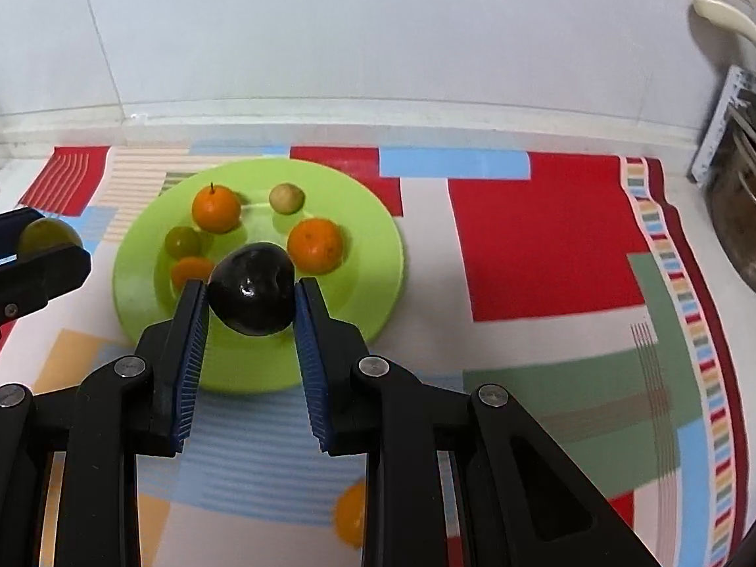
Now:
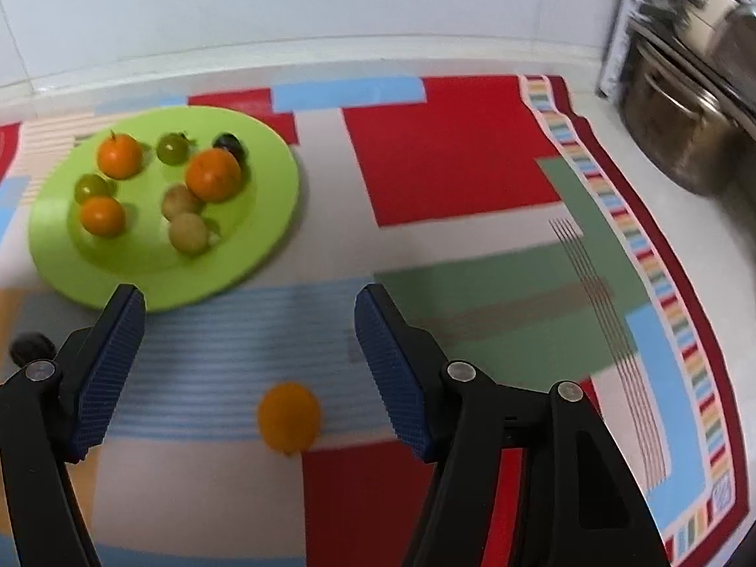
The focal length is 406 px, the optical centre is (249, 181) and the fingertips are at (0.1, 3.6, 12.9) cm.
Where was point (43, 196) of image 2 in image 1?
[129, 237]
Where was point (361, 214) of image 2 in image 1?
[459, 304]
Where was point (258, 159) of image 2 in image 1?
[361, 230]
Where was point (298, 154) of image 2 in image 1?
[401, 227]
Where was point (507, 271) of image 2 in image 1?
[584, 378]
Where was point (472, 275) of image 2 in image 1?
[553, 380]
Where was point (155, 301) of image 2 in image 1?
[246, 380]
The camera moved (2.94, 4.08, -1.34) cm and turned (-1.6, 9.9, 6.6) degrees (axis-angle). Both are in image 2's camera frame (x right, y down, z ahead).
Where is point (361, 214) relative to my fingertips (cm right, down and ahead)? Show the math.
Same point in image 1: (459, 304)
Lens distortion: too large to triangulate
Depth ≈ 28.8 cm
Right of the camera ≈ 8.2 cm
Down from the camera ≈ 2.4 cm
Offset = (right, down, depth) - fingertips = (8.2, 2.4, 28.8) - (0.1, 3.6, 12.9) = (8.1, -1.2, 15.9) cm
Would closing now pinch that exact spot? no
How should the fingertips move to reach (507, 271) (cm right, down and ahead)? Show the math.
Same point in image 1: (584, 378)
Lens distortion: too large to triangulate
Depth ≈ 23.2 cm
Right of the camera ≈ 17.6 cm
Down from the camera ≈ 6.2 cm
Offset = (right, down, depth) - fingertips = (17.6, 6.2, 23.2) - (0.1, 3.6, 12.9) = (17.5, 2.6, 10.3) cm
Would closing now pinch that exact spot? no
